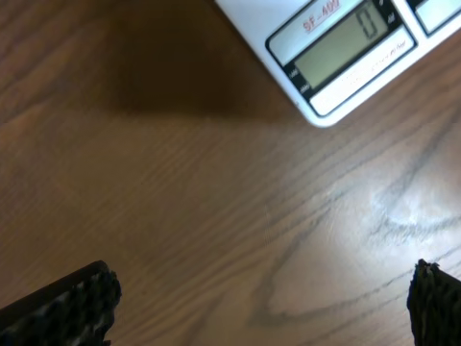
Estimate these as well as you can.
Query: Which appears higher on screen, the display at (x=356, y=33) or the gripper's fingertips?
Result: the display at (x=356, y=33)
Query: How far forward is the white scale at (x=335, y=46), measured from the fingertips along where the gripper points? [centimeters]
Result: 11.6
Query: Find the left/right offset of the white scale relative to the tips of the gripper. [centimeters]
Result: right by 3.9
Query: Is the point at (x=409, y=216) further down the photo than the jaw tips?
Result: no
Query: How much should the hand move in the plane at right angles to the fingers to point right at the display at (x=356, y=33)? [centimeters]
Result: right by 5.0, up by 6.7
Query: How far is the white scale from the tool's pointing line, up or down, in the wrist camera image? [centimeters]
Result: up by 6.0
